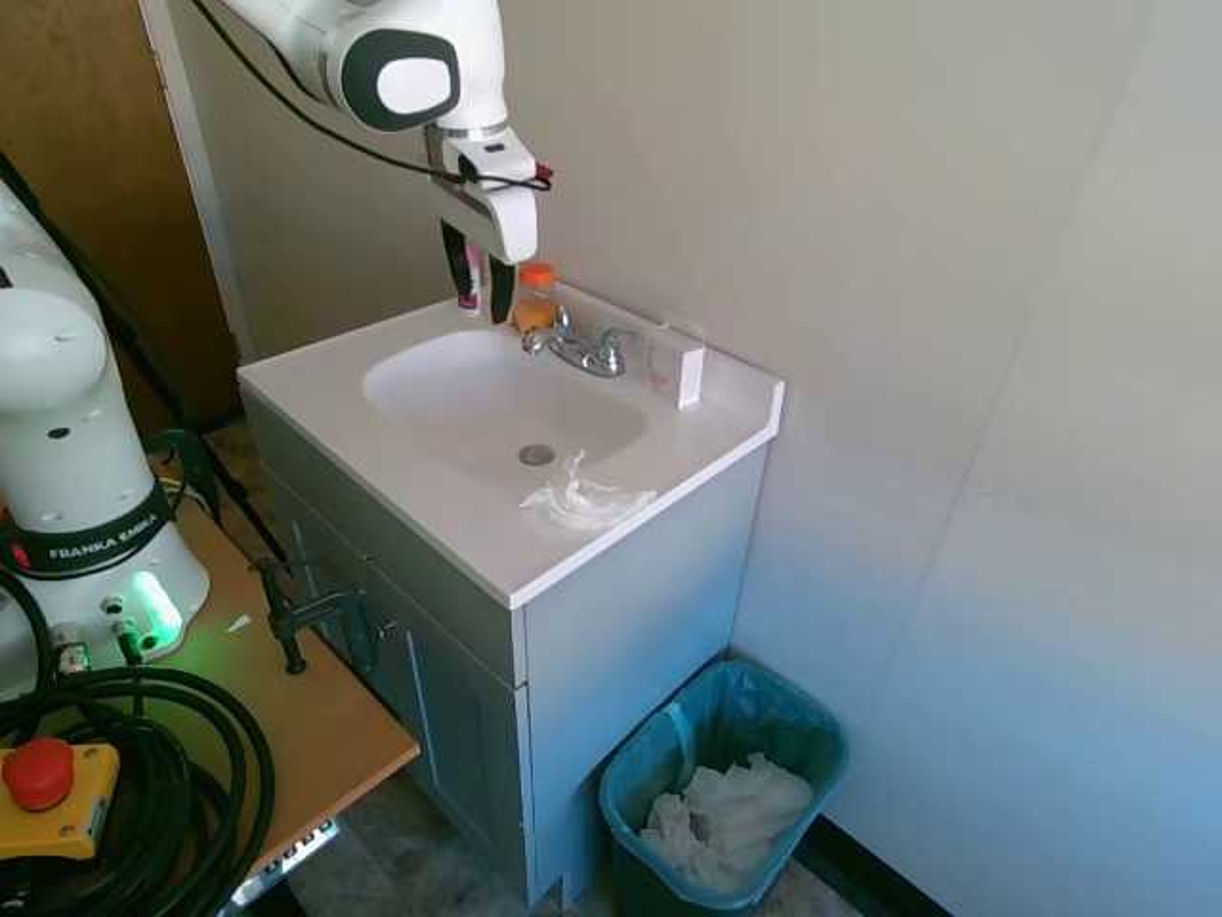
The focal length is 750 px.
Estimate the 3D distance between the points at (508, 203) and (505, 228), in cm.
2.4
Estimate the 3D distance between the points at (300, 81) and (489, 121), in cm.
18.4
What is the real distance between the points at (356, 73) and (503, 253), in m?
0.207
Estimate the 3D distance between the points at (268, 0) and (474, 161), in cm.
21.8
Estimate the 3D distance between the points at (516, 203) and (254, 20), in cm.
27.6
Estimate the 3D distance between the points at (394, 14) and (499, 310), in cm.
30.9
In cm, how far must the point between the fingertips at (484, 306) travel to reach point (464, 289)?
4.1
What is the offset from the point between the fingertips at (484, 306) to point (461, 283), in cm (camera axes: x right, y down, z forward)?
-3.0, -3.0, 1.1
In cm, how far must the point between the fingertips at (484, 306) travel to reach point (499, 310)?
5.4
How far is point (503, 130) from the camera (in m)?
0.761
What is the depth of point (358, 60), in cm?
63.8
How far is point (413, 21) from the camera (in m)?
0.657
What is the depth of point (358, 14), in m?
0.656
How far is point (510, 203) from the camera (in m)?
0.749
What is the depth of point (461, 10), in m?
0.674
